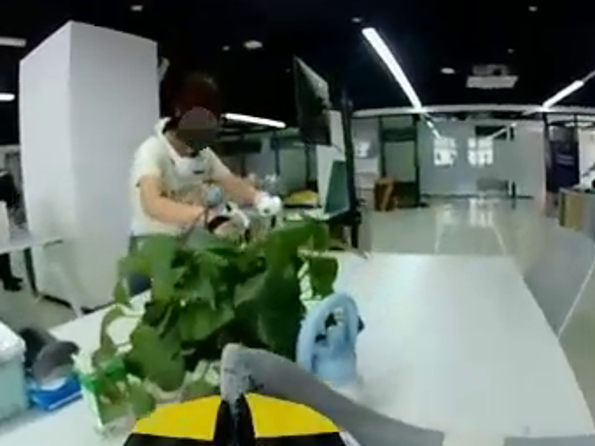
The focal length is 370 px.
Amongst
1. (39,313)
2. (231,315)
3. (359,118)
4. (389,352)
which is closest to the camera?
(231,315)

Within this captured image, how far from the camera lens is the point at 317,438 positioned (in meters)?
0.076

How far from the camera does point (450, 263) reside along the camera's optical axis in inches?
51.90

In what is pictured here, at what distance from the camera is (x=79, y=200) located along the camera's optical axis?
105.66 inches

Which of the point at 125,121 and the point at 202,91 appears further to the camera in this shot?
the point at 125,121

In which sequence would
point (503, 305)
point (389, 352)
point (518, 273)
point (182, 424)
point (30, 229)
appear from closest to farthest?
point (182, 424) → point (389, 352) → point (503, 305) → point (518, 273) → point (30, 229)

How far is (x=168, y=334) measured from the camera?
407mm

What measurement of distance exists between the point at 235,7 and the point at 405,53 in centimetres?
251.8

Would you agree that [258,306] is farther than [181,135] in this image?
No

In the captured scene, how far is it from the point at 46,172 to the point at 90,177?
538 millimetres

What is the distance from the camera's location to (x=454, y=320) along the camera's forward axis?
2.677 feet

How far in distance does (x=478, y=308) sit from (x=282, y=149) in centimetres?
497.7

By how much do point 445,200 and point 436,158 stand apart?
0.761 m

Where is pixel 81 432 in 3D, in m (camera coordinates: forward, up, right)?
(0.425, -0.322, -0.316)

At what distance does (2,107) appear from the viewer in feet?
13.255

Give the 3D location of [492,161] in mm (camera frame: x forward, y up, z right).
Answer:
(5889, 1074, 3504)

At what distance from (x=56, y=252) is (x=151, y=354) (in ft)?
10.373

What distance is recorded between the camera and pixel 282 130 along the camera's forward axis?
558.0 centimetres

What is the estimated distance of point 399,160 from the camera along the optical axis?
258.00 inches

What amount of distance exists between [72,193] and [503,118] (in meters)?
6.517

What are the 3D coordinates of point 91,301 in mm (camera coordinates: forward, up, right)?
(2778, -682, -1746)

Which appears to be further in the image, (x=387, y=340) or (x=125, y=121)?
(x=125, y=121)

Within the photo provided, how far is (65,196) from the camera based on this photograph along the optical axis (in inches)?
105.85
